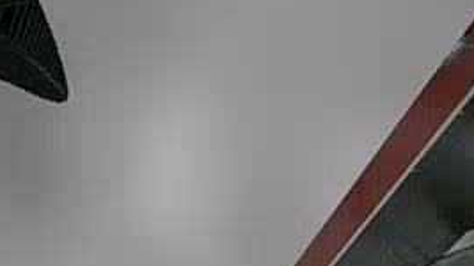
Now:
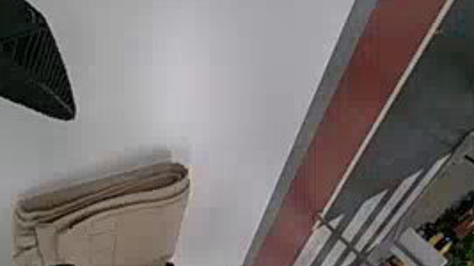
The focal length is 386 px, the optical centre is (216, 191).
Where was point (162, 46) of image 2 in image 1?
[189, 221]
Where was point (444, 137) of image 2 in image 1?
[412, 261]
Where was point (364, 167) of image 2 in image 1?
out of view
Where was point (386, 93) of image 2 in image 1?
[363, 215]
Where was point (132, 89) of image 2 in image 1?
[156, 249]
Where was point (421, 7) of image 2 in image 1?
[402, 149]
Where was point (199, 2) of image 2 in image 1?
[227, 193]
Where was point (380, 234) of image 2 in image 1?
out of view
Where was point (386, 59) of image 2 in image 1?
[366, 186]
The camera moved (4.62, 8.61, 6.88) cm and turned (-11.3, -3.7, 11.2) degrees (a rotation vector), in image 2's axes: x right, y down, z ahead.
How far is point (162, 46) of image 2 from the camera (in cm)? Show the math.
Same point in image 1: (189, 221)
Lens distortion: small
Corrected for the turn = (189, 221) rotated by (11.3, 3.7, -11.2) degrees = (213, 147)
Parallax in y = 147 - 46 = 101 px
Pixels from centre = 147 - 191 = -44 px
Depth = (focal length · move down - pixels from centre · move ahead) / parallax = (386 · 8.61 - (-44) · 6.88) / 101 = (3323.46 - (-302.72)) / 101 = 3626.18 / 101 = 35.9 cm
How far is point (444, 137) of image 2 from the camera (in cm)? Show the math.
Same point in image 1: (412, 261)
Lens distortion: small
Corrected for the turn = (412, 261) rotated by (11.3, 3.7, -11.2) degrees = (446, 143)
Parallax in y = 143 - 137 = 6 px, too small to triangulate
Estimated depth ≈ 481.3 cm
